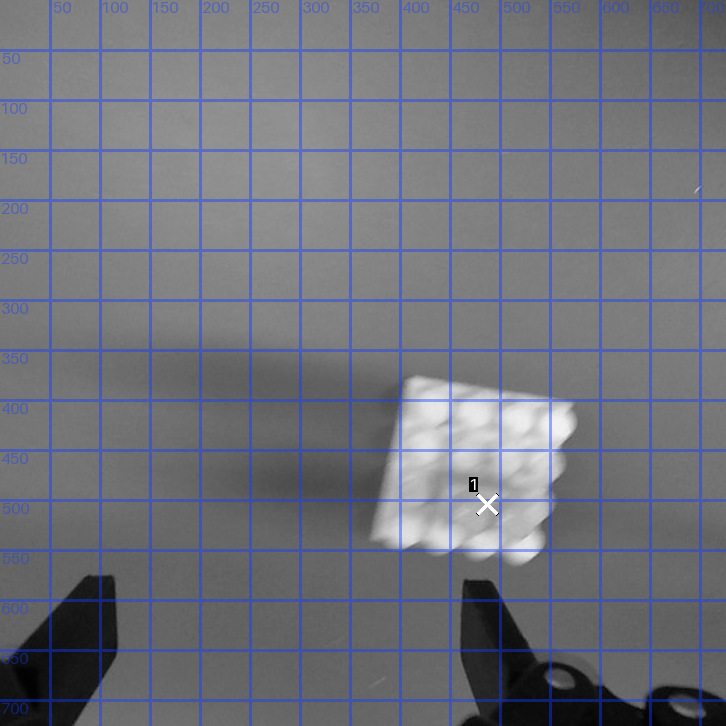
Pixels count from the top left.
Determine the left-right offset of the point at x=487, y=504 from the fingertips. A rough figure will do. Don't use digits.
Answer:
right by twelve centimetres
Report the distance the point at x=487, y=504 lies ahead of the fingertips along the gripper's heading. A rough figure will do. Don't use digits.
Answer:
twenty-five centimetres
